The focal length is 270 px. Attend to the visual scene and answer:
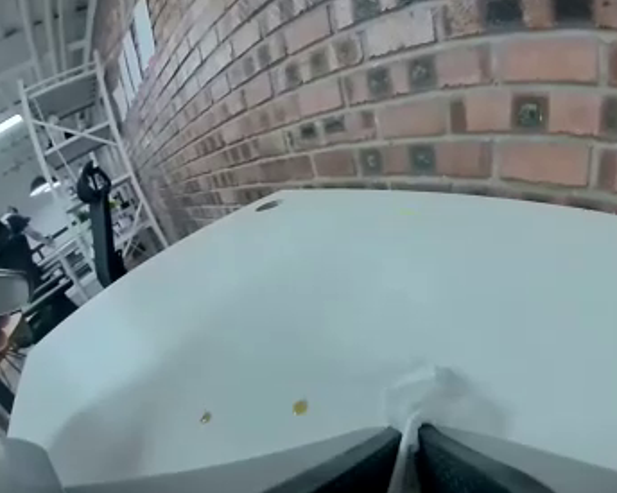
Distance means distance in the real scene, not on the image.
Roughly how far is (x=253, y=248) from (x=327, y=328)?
0.213m

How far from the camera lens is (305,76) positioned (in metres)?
0.479

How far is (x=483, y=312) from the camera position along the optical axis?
0.137m

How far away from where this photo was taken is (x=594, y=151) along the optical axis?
185 mm

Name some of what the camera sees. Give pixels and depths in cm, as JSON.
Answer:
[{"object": "tissue", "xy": [429, 386], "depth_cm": 11.6}]

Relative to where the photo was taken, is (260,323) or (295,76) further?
(295,76)

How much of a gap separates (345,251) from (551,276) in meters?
0.189

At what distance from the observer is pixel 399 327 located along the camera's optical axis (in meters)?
0.154

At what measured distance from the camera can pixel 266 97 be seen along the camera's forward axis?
0.590 m

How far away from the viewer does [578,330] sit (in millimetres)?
94

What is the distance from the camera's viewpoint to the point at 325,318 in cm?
18.9

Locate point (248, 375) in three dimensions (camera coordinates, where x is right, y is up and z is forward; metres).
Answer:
(-0.042, -0.079, 0.165)

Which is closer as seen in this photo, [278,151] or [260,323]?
[260,323]

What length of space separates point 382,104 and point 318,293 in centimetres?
31.7

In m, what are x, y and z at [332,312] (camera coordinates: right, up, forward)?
(0.016, -0.047, 0.191)

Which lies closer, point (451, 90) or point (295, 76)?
point (451, 90)

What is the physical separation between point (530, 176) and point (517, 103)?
0.092 m

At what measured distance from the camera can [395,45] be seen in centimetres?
33.0
